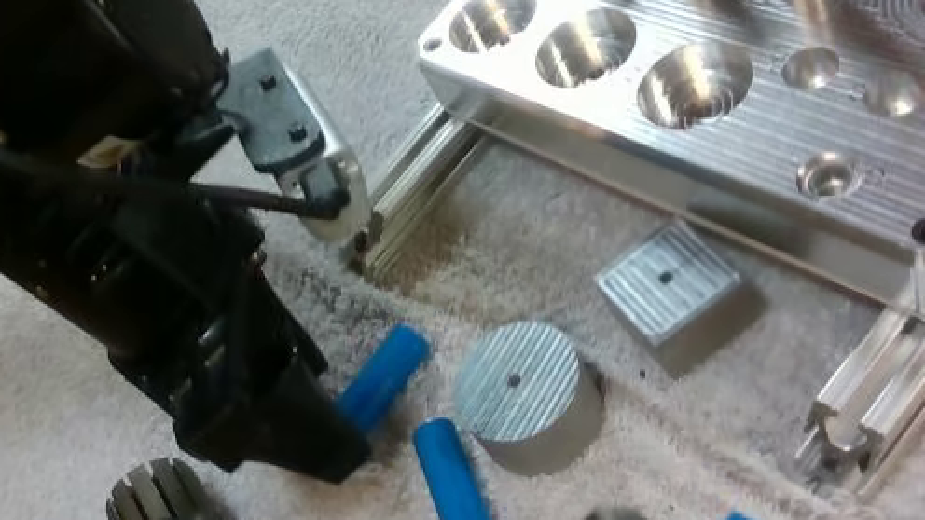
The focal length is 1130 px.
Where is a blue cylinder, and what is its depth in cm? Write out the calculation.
Location: (463, 511)
Opposite edges: (436, 512), (480, 496)
Size in the image = sqrt((480 - 436)^2 + (512 - 496)^2) = 47 px
Physical size ≈ 1.7 cm
Distance from the camera = focal length * physical size / size in the image = 1130 * 1.7 / 47 = 40.9 cm
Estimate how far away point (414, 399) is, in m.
0.467
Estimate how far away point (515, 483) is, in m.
0.425
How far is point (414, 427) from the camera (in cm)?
46.0
